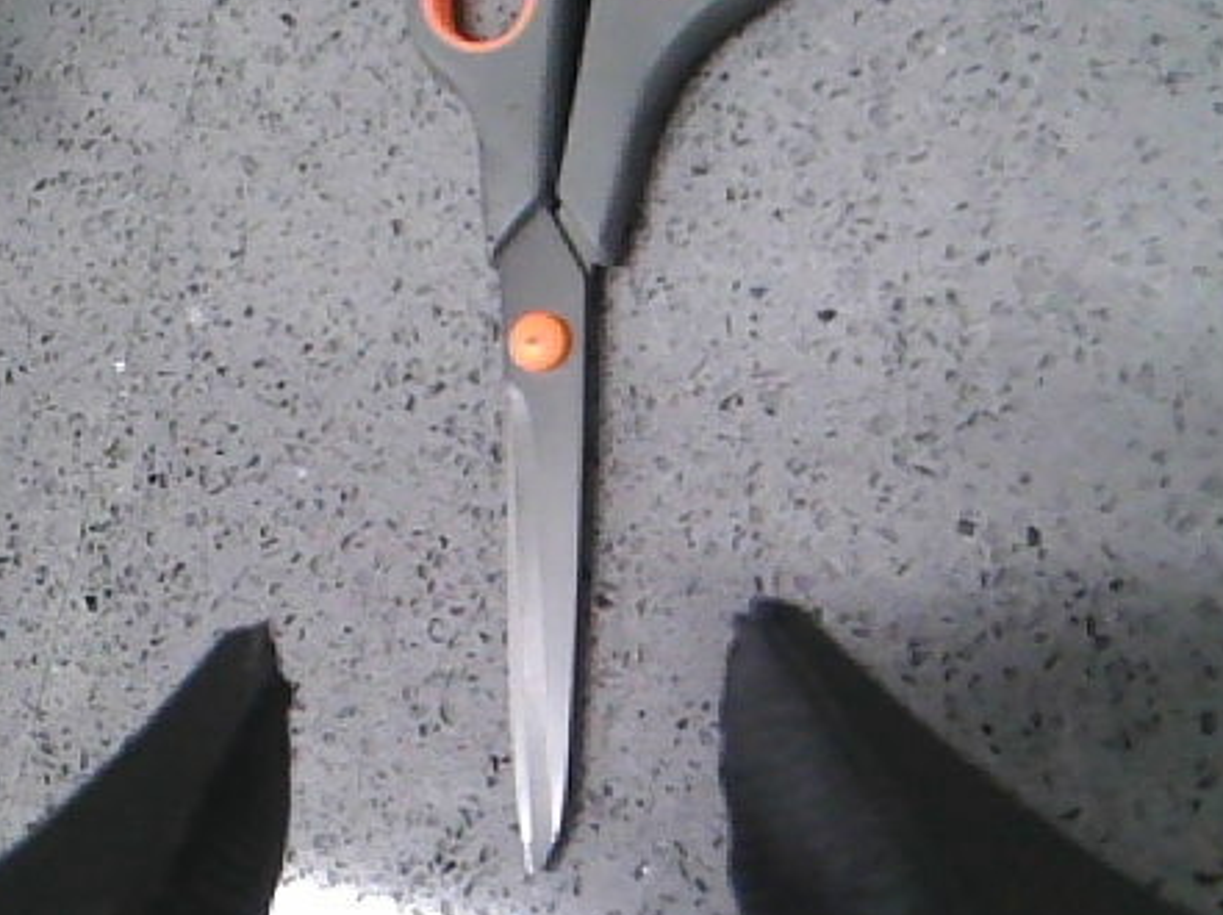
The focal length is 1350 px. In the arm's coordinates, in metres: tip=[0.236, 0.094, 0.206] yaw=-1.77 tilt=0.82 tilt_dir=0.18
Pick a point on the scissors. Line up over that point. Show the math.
Scissors: at (567, 92)
Going straight down, the gripper lands at: (762, 787)
Offset right in the picture ≈ -0.019 m
Offset up in the picture ≈ 0.115 m
Picture right, in the arm's axes = (cos(yaw), sin(yaw)) = (cos(-1.77), sin(-1.77)) = (-0.198, -0.980)
Picture up, in the arm's axes = (-sin(yaw), cos(yaw)) = (0.980, -0.198)
Move = offset right · picture right + offset up · picture up = -0.019 · (-0.198, -0.980) + 0.115 · (0.980, -0.198) = (0.116, -0.004) m
Goal = tip + move = (0.236, 0.094) + (0.116, -0.004) = (0.352, 0.090) m
Length of the move = √(0.116² + (-0.004)²) = 0.116 m
Lined up before the move (within 0.02 m)? 0.116 ≥ 0.02, so no
